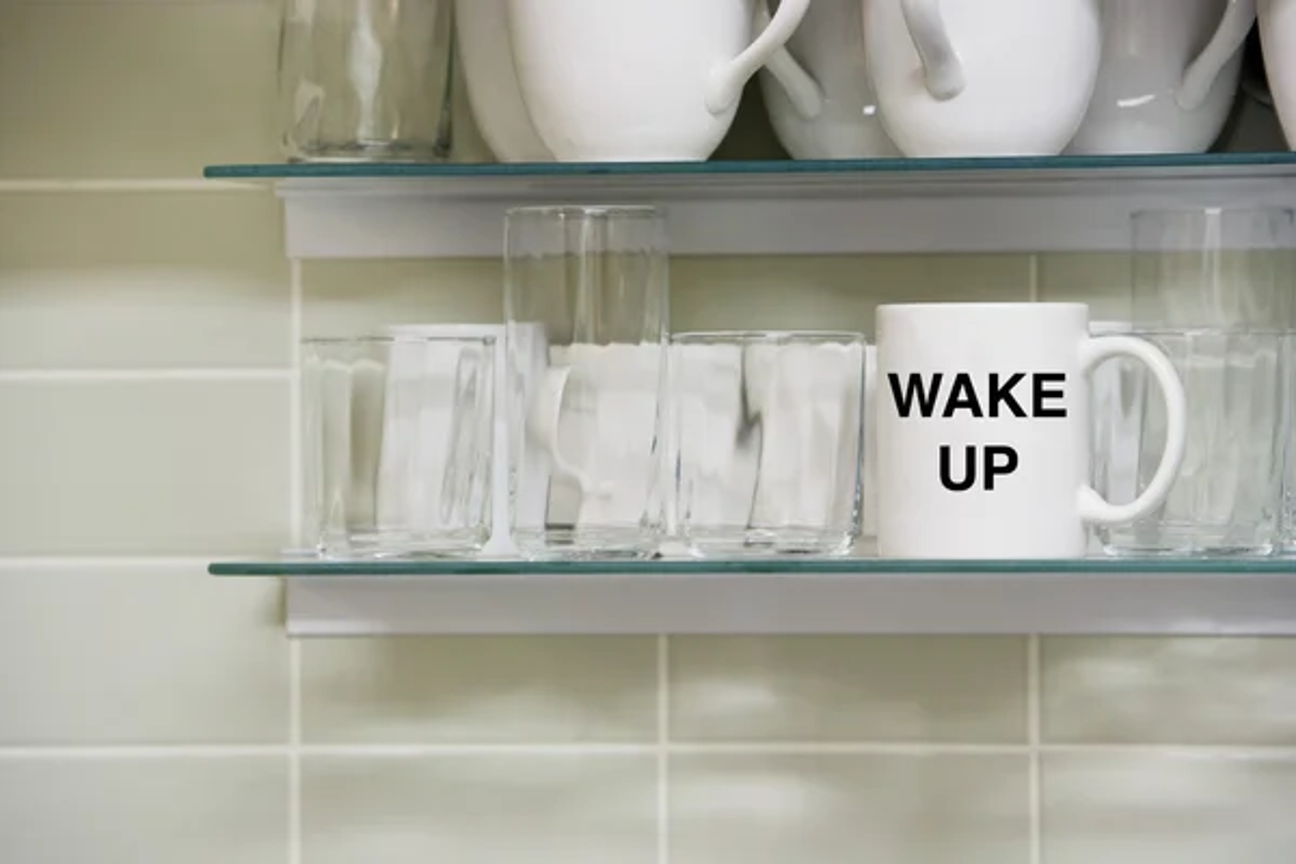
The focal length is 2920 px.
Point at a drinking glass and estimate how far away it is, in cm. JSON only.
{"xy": [584, 376], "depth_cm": 115.4}
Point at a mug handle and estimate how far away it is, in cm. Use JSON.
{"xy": [1173, 428], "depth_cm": 112.5}
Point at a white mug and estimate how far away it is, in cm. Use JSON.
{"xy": [999, 430], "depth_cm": 111.7}
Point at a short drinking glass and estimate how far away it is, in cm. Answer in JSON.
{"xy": [767, 441], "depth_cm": 114.9}
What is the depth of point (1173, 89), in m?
1.172
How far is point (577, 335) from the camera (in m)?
1.159
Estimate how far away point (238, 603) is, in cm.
127.4
